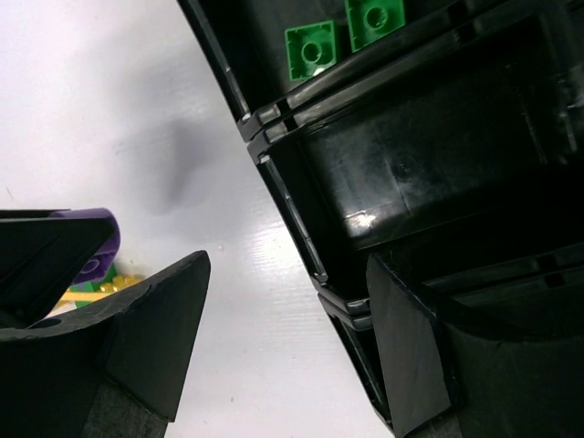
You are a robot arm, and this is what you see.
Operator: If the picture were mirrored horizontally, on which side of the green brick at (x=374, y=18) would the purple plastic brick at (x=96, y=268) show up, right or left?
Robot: right
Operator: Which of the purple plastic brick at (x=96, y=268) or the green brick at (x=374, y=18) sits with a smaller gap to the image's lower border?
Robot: the purple plastic brick
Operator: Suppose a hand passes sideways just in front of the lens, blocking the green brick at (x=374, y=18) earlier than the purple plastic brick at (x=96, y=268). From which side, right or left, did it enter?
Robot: right
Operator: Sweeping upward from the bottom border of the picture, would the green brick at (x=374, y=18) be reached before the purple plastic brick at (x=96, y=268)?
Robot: no
